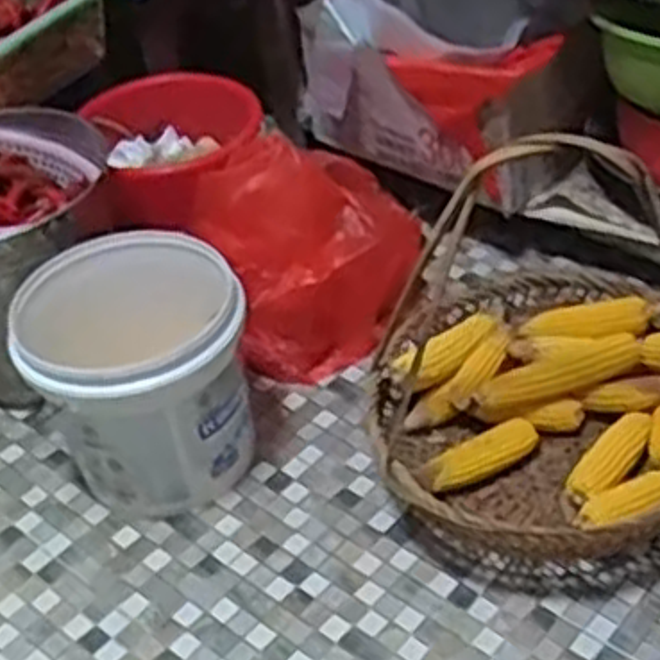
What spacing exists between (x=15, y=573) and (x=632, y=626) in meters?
0.717

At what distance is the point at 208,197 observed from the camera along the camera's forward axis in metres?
1.437

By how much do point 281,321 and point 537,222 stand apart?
1.309 ft

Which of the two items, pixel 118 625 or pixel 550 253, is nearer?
pixel 118 625

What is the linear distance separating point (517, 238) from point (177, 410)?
625 mm

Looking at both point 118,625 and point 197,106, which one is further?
point 197,106

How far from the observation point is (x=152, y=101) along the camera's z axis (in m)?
1.655

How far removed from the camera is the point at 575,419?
132.8cm

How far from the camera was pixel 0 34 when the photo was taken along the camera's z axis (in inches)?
60.37

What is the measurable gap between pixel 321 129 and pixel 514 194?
1.125ft

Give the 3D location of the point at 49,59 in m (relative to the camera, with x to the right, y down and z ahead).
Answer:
(-0.383, -0.369, 1.567)

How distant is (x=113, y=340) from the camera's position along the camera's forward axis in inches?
50.10

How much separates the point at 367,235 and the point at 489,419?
0.985 feet

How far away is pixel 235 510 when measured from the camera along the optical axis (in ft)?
4.438

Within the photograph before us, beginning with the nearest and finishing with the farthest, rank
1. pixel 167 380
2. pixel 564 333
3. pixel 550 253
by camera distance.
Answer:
pixel 167 380 → pixel 564 333 → pixel 550 253

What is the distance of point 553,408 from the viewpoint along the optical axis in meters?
1.328

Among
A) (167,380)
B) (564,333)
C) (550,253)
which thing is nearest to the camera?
(167,380)

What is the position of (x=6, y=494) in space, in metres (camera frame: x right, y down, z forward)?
(-0.403, 0.209, 1.391)

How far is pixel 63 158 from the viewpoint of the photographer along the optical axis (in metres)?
1.470

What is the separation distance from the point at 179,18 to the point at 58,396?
73.8cm

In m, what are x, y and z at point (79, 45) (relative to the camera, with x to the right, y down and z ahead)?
(-0.347, -0.396, 1.594)

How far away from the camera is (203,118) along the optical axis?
1.678 metres
